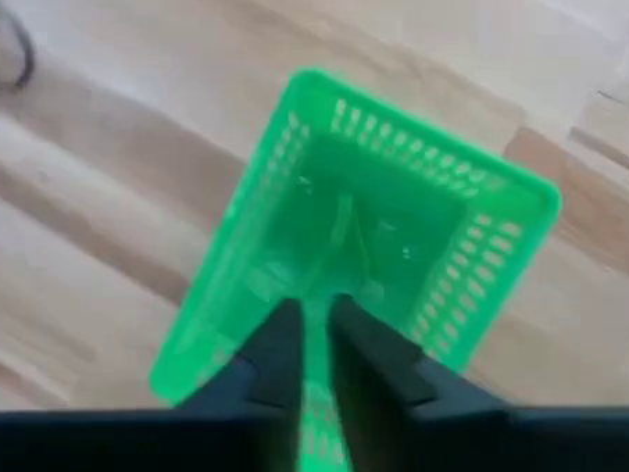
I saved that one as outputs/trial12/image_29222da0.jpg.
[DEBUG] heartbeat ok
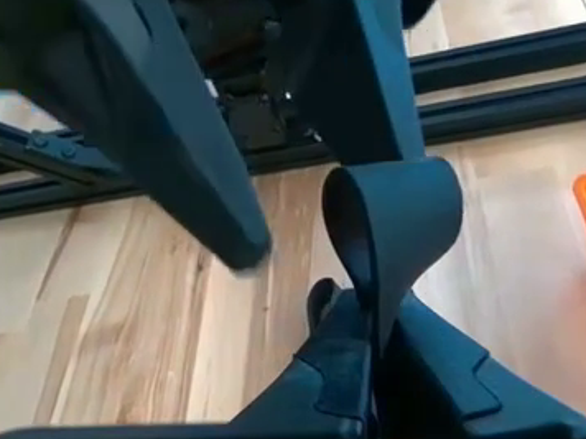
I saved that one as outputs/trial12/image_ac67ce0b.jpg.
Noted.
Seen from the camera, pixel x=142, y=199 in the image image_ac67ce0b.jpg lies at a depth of 41 centimetres.
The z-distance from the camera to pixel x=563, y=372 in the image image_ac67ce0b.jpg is 25 centimetres.
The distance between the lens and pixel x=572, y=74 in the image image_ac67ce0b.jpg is 35 centimetres.
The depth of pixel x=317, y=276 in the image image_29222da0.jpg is 24 centimetres.
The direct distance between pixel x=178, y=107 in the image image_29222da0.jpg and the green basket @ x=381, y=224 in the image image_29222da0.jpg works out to 12 centimetres.
